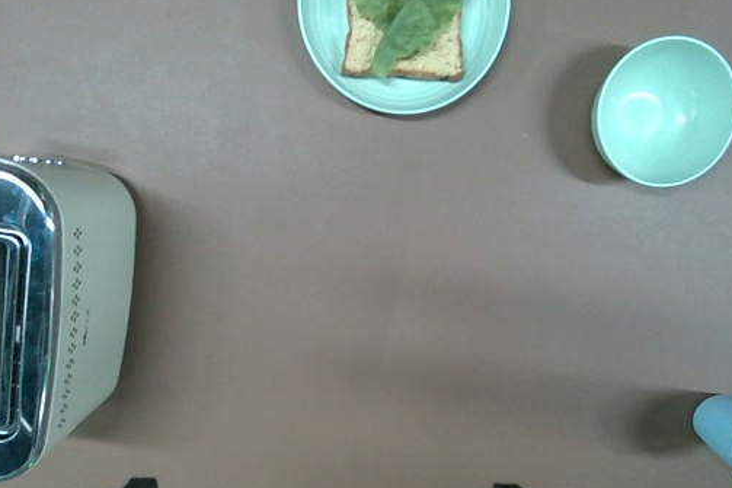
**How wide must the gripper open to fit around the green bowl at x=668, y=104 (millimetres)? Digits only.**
131

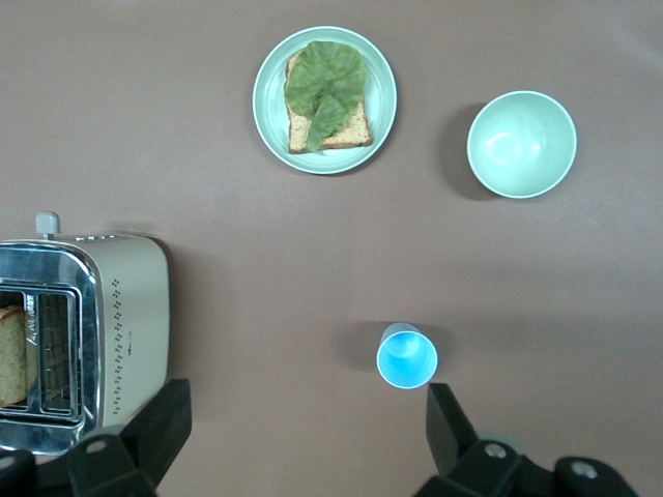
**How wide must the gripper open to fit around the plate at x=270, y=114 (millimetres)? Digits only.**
199

